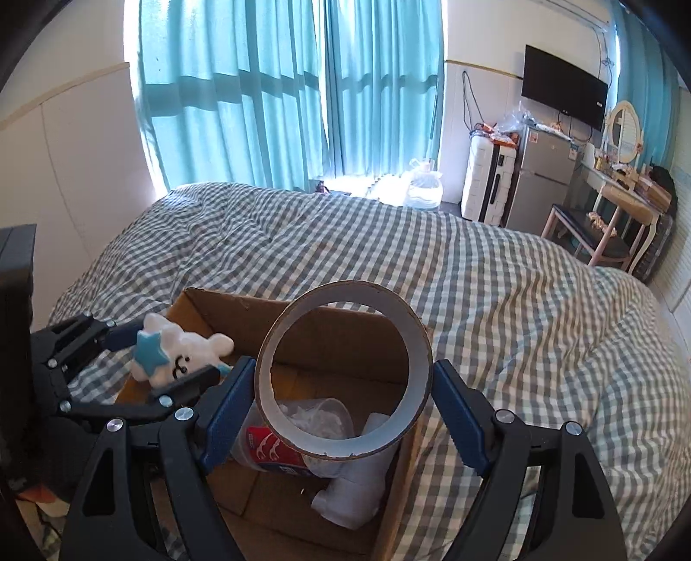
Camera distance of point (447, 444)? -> Estimated at 20.1 centimetres.
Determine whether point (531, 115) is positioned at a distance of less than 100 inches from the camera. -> yes
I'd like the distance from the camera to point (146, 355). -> Its depth is about 13.2 centimetres.
